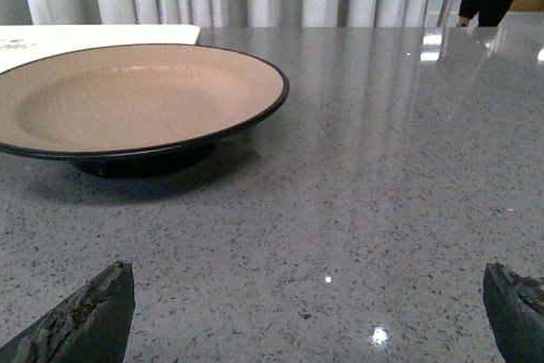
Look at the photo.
- In this image, how far are the gripper's fingertips from the plate at (120, 102)? Use cm. Roughly is fine.
- 31 cm
